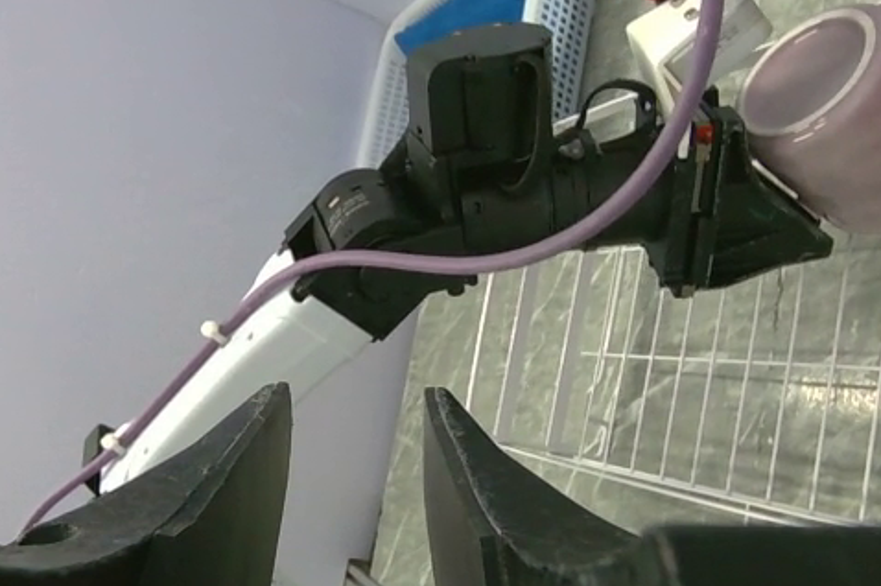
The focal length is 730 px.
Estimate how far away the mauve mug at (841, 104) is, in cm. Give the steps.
Real size ≈ 10.3 cm
Endpoints: (821, 217), (861, 3)
Size in pixels = √((861 - 821)² + (217 - 3)²) = 218 px
Depth = focal length · real size / size in pixels = 730 · 10.3 / 218 = 34.5 cm
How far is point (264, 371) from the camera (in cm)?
40.1
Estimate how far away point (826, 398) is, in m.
0.449
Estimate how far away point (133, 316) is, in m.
0.847
